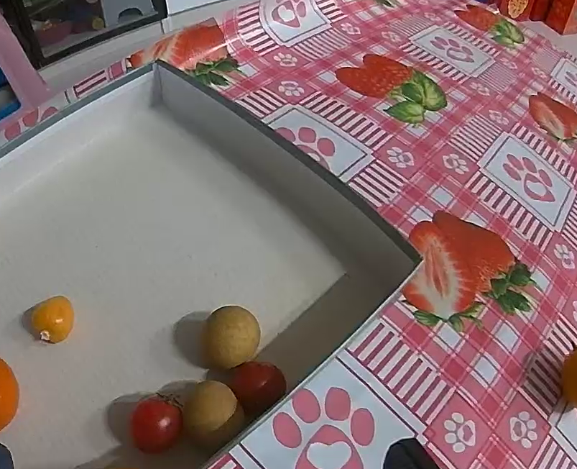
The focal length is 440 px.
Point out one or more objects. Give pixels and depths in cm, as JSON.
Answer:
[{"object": "shallow white cardboard tray", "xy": [280, 140], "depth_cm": 23.7}, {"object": "red-and-pink checked tablecloth", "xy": [460, 417], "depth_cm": 19.1}, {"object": "red cherry tomatoes", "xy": [156, 422], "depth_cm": 15.6}]

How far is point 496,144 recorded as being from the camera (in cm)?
31.4

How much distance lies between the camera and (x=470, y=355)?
0.211 meters

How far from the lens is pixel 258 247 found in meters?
0.233

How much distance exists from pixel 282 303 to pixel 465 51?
35.1cm

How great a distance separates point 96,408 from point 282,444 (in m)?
0.086

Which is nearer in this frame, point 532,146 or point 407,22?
point 532,146

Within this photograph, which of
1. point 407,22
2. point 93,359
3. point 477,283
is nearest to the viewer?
point 93,359

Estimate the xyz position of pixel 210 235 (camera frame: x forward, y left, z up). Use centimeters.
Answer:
(23.4, 4.2, 0.0)

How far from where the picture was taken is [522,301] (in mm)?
234

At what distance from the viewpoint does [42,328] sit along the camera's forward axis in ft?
0.587

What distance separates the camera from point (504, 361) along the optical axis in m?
0.211

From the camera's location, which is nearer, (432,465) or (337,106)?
(432,465)

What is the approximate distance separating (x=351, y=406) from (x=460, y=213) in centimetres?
14.5

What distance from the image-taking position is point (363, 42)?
38.2cm

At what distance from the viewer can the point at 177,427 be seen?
0.160 metres

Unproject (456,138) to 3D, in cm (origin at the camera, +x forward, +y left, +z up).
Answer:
(31.2, -12.8, 7.5)

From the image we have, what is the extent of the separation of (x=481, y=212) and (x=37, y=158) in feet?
0.924
